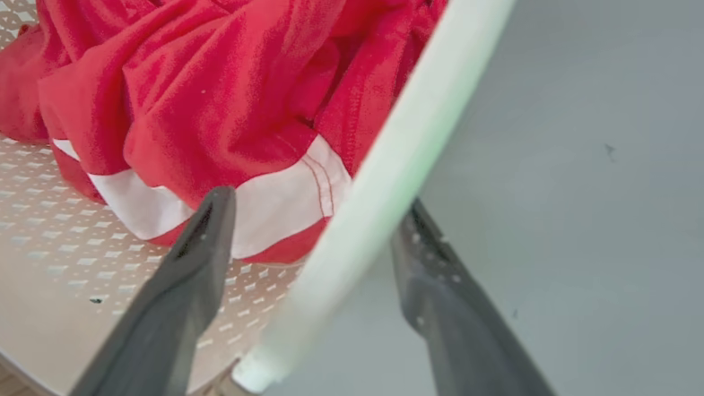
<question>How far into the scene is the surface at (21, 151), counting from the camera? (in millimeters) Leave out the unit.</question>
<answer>242</answer>
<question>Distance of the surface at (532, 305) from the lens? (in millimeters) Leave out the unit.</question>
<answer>248</answer>
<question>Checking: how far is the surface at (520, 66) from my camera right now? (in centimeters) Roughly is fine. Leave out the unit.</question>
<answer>25</answer>
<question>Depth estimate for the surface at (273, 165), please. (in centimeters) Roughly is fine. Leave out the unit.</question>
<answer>21</answer>
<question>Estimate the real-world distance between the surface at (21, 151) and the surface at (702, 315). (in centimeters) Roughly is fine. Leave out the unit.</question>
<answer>37</answer>
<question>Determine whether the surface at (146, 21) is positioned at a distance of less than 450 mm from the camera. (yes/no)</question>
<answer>Yes.</answer>
